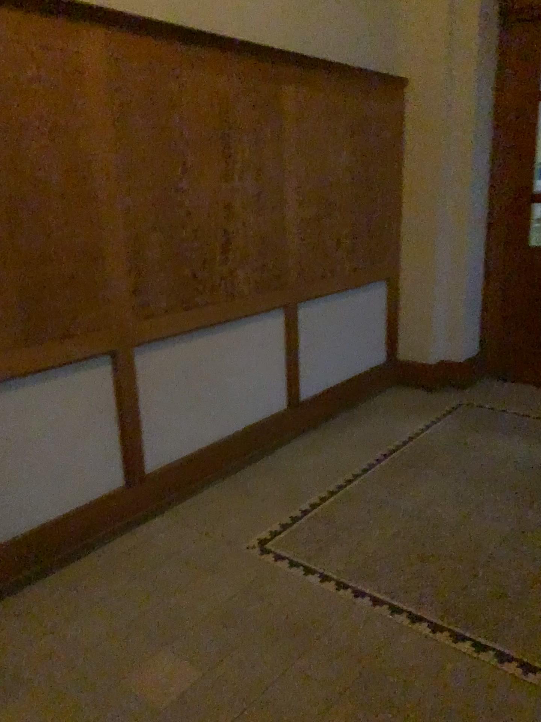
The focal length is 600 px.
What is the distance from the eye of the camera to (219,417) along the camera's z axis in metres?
3.31

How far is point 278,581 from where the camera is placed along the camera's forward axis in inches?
96.3

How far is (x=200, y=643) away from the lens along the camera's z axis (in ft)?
6.93

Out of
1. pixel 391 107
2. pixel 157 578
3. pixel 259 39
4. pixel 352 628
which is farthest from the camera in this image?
pixel 391 107

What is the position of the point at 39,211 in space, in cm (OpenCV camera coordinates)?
(-88, -54, 230)

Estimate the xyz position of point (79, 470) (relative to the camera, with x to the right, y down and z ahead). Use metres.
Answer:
(-0.84, 0.52, 2.65)

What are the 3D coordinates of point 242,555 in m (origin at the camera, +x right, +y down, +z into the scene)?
(-0.12, 0.88, 2.63)

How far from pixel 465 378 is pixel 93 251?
3263 mm

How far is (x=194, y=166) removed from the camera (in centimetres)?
288

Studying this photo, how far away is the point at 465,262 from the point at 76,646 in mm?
3731

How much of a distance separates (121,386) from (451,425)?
2262 millimetres

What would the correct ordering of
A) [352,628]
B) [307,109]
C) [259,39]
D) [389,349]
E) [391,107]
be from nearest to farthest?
[352,628] → [259,39] → [307,109] → [391,107] → [389,349]

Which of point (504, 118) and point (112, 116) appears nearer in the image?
point (112, 116)

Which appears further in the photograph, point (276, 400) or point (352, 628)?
point (276, 400)

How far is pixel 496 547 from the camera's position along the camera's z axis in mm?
2615

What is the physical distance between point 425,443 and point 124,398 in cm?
193

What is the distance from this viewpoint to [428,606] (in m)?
2.26

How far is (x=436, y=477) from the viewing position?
10.8 feet

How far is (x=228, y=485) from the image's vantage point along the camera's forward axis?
10.7 ft

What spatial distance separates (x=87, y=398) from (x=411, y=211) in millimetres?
2873

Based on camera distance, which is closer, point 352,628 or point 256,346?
point 352,628

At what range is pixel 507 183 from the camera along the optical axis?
447 centimetres

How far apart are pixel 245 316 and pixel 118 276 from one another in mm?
902
